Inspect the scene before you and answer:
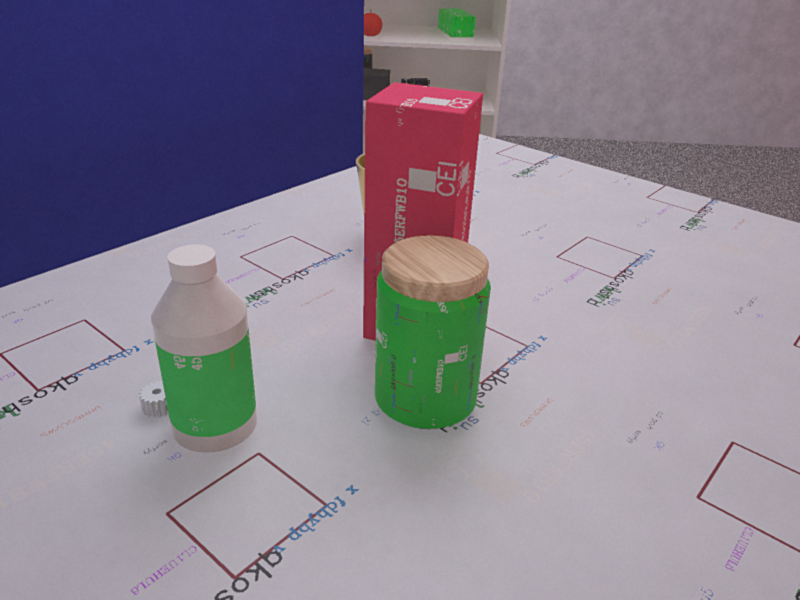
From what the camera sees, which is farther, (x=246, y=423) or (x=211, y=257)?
(x=246, y=423)

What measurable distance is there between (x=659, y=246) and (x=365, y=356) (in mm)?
421

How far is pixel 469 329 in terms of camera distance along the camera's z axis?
467 mm

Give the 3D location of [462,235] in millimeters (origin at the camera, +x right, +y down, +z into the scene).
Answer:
(54, -55, 570)

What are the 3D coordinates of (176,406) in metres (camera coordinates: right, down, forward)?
(-0.156, 0.074, 0.465)

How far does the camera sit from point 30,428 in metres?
0.496

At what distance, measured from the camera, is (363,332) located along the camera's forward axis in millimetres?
609

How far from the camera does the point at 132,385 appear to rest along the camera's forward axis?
0.543 m

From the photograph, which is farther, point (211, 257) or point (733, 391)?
point (733, 391)

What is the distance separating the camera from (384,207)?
539mm

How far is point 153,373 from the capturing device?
1.830 ft

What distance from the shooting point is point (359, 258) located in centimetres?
74.8

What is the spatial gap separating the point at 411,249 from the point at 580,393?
197mm

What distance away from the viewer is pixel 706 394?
56.2 cm

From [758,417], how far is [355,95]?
989 mm

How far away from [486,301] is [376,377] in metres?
0.109

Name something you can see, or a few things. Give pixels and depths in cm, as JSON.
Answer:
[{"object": "box", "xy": [416, 172], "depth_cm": 51.6}, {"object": "bottle", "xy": [204, 354], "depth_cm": 43.8}]

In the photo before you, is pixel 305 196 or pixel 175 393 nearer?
pixel 175 393
